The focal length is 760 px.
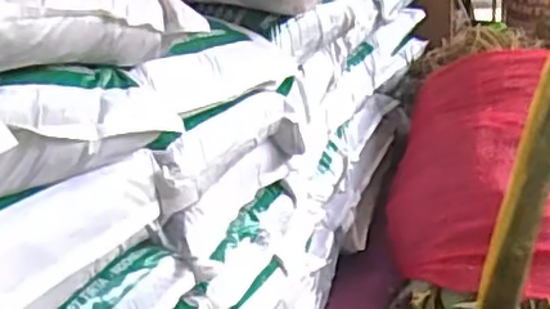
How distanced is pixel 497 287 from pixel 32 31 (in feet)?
1.30

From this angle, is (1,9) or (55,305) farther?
(55,305)

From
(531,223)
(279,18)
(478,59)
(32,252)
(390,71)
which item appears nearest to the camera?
(531,223)

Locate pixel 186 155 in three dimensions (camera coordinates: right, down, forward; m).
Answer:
(-0.089, 0.001, 0.788)

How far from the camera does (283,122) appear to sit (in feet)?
3.35

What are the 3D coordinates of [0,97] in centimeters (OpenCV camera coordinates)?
(-19.6, -4.1, 56.8)

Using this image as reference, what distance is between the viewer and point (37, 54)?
0.56 meters

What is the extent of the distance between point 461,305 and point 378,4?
68.2 centimetres

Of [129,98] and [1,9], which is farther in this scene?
[129,98]

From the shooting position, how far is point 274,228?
3.444ft

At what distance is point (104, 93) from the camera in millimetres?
670

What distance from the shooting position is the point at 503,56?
4.509ft

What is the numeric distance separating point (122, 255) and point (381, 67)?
95.5 cm

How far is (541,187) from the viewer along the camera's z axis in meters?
0.24

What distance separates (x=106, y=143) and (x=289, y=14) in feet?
1.43

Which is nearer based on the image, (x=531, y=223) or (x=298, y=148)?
(x=531, y=223)

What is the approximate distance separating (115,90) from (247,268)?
374 mm

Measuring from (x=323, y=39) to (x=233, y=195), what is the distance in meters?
0.34

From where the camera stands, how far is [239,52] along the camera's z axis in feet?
3.04

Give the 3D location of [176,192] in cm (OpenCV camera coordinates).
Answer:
(-9.5, 3.7, 75.3)

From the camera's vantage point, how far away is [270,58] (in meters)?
1.01

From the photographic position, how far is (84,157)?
64.7 centimetres

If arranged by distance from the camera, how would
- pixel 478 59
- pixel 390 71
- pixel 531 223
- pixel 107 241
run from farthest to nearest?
pixel 390 71 → pixel 478 59 → pixel 107 241 → pixel 531 223
